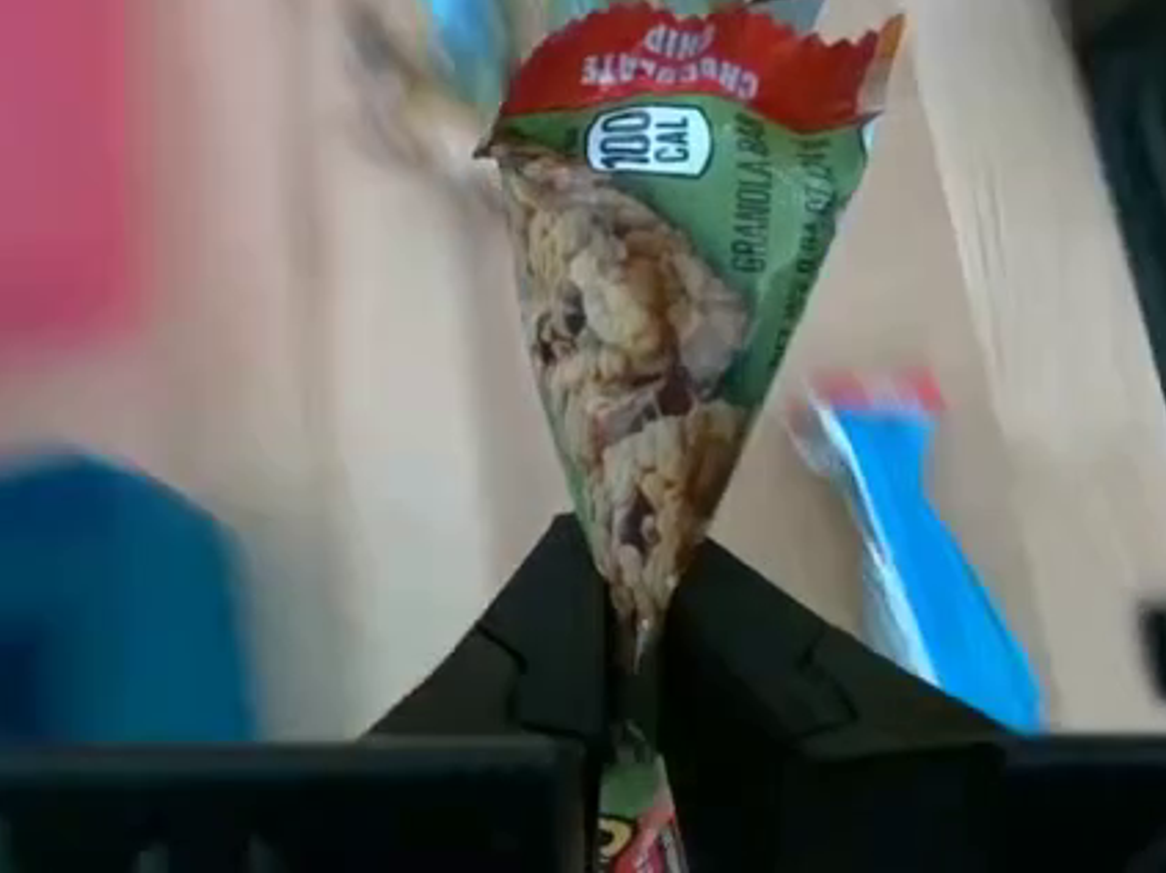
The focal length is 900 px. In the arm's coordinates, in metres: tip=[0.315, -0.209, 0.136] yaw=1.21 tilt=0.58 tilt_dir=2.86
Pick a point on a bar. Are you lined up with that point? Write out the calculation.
Bar: pixel (665, 296)
Spot straight below the gripper: (610, 542)
Offset right in the image ≈ 0.005 m
Offset up in the image ≈ 0.021 m
Image right, in the arm's axes = (cos(yaw), sin(yaw)) = (cos(1.21), sin(1.21)) = (0.353, 0.936)
Image up, in the arm's axes = (-sin(yaw), cos(yaw)) = (-0.936, 0.353)
Move = offset right · image right + offset up · image up = 0.005 · (0.353, 0.936) + 0.021 · (-0.936, 0.353) = (-0.018, 0.012) m
Goal = tip + move = (0.315, -0.209) + (-0.018, 0.012) = (0.297, -0.197) m
Length of the move = √((-0.018)² + 0.012²) = 0.022 m
Lined up (within 0.02 m)? 0.022 ≥ 0.02, so no
